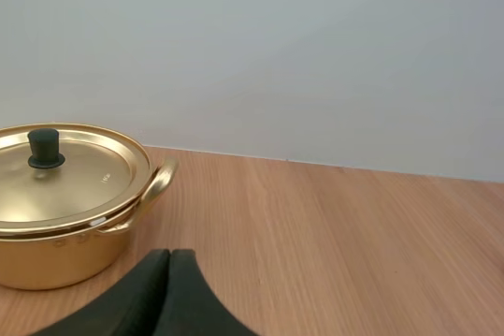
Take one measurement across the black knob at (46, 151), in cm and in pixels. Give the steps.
Physical size ≈ 3.3 cm
Edge pixels: (45, 128), (47, 169)
Size in the image = sqrt((47 - 45)^2 + (169 - 128)^2) = 41 px
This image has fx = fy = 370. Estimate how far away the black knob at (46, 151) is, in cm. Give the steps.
Distance = focal length * physical size / size in the image = 370 * 3.3 / 41 = 29.8 cm
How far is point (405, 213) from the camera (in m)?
0.425
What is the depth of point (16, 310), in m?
0.260
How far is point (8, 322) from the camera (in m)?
0.251
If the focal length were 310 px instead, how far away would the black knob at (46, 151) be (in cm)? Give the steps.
Distance = focal length * physical size / size in the image = 310 * 3.3 / 41 = 25.0 cm
